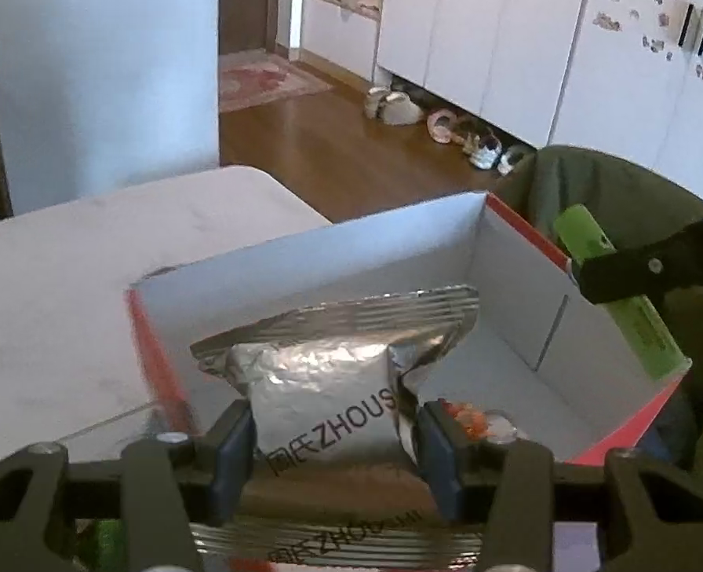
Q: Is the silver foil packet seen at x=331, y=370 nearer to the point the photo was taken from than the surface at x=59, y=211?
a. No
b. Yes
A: b
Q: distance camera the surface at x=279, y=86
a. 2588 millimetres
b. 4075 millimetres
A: a
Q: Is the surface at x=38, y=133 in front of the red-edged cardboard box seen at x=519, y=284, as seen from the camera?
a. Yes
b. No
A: b
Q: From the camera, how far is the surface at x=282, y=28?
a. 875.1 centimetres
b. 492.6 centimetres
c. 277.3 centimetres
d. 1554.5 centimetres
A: c
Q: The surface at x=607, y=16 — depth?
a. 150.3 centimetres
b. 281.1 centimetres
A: a
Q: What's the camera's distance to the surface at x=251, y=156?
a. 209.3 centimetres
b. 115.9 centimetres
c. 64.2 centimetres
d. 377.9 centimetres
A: a
